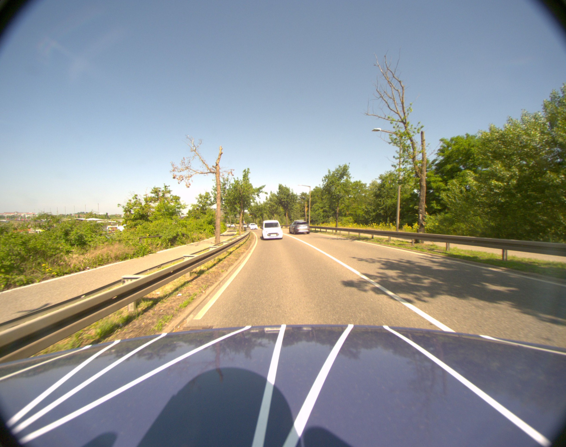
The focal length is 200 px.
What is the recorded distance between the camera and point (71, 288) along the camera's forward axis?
4.88 meters

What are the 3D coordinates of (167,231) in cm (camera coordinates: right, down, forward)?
(-760, 39, 1295)

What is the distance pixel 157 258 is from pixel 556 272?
13.3 m

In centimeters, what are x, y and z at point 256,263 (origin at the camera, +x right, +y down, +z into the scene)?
(-114, 159, 826)

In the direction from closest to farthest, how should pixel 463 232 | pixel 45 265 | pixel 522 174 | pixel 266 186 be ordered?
pixel 45 265
pixel 522 174
pixel 463 232
pixel 266 186

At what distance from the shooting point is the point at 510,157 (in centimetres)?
1043

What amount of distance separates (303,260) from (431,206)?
821 inches

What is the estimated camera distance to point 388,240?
14.4 meters

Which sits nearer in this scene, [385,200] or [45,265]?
[45,265]

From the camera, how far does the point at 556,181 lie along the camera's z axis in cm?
807

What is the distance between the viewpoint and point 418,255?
850 cm

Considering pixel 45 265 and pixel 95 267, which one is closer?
pixel 45 265

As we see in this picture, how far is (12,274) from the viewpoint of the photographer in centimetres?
469

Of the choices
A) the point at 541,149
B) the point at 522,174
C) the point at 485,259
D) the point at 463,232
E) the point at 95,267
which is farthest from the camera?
the point at 463,232

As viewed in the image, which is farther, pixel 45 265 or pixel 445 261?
pixel 445 261

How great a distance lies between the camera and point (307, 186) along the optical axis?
40855 millimetres

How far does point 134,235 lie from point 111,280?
9296 mm

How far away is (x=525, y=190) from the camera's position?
9630 mm

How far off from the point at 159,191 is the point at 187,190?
64.0 ft

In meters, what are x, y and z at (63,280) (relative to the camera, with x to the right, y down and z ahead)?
(-6.02, 1.48, 5.43)

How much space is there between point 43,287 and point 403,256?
11.6 metres

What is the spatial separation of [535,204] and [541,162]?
2605 millimetres

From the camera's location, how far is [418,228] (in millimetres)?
10624
